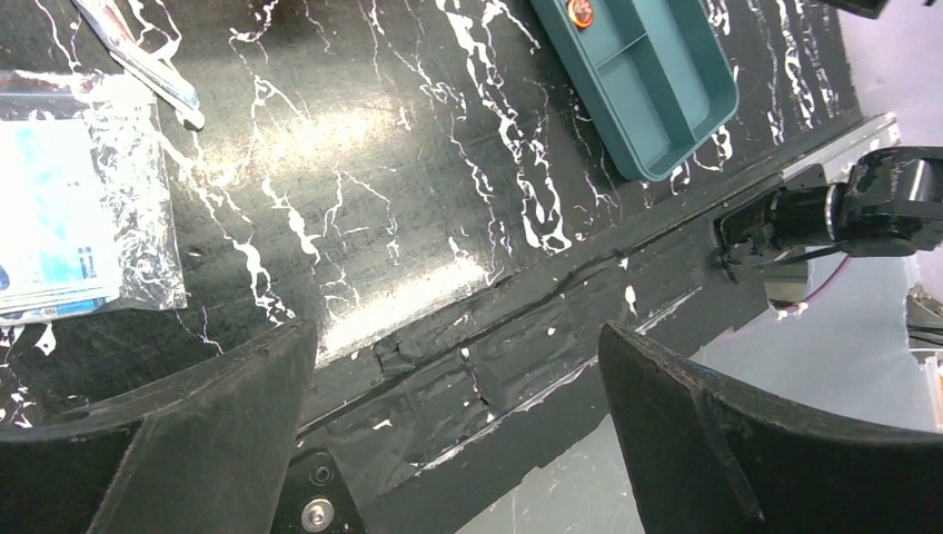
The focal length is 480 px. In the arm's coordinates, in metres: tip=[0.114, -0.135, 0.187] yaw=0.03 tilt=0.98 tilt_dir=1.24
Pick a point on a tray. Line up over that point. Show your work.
Tray: at (646, 69)
Going straight down, the gripper lands at: (328, 302)
Offset right in the image ≈ 0.269 m
Offset up in the image ≈ 0.200 m
Image right, in the arm's axes = (cos(yaw), sin(yaw)) = (cos(0.03), sin(0.03)) = (1.000, 0.030)
Image up, in the arm's axes = (-sin(yaw), cos(yaw)) = (-0.030, 1.000)
Move = offset right × image right + offset up × image up = 0.269 × (1.000, 0.030) + 0.200 × (-0.030, 1.000) = (0.263, 0.208) m
Goal = tip + move = (0.114, -0.135) + (0.263, 0.208) = (0.377, 0.073) m
Length of the move = √(0.263² + 0.208²) = 0.335 m
Lined up already (within 0.02 m)? 0.335 ≥ 0.02, so no
